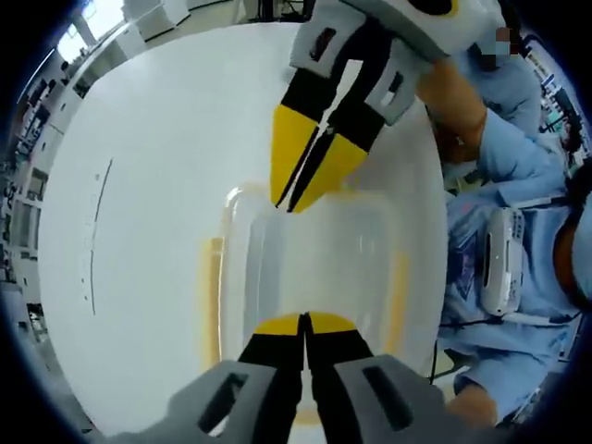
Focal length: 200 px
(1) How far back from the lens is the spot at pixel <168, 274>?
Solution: 8 in
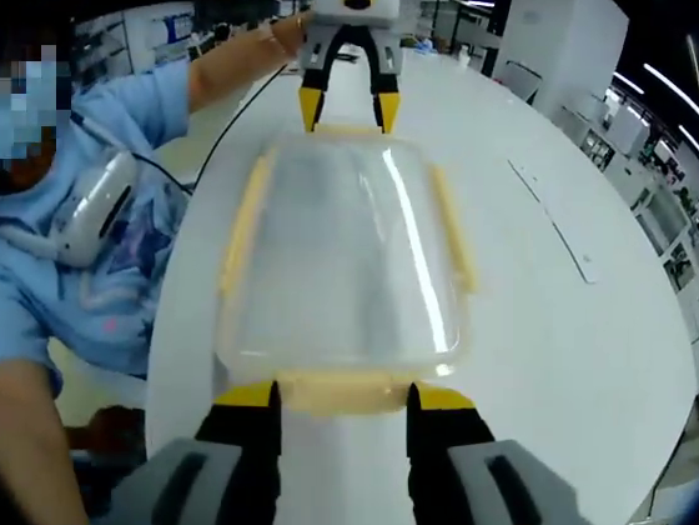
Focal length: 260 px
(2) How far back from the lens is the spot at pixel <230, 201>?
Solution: 12 in
